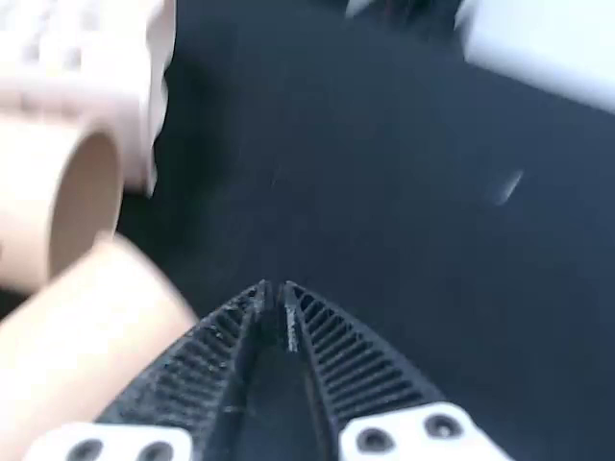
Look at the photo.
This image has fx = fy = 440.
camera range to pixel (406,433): 8 cm
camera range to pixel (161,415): 8 cm
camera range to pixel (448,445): 7 cm
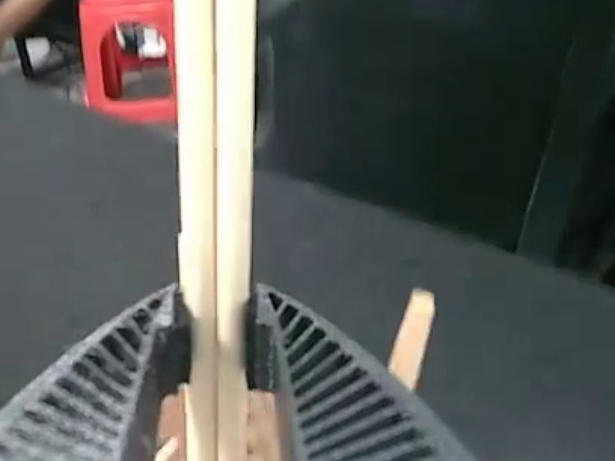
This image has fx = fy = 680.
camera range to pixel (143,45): 161 cm
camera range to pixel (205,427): 14 cm
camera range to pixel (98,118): 52 cm
